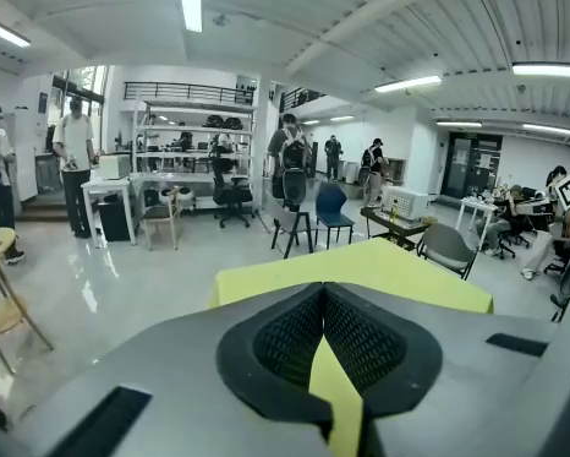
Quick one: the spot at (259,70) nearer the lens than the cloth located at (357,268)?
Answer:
no
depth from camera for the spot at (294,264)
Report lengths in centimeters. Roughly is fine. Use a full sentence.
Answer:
Looking through the camera, the spot at (294,264) is about 83 centimeters away.
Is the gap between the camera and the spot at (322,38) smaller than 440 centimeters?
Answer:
yes
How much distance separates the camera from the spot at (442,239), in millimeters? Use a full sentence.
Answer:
The spot at (442,239) lies at roughly 1390 millimeters from the camera.
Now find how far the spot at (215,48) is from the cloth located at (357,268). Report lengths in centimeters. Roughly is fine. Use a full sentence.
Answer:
The segment joining the cloth located at (357,268) and the spot at (215,48) has a length of 462 centimeters.
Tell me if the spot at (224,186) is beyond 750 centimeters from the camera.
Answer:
no
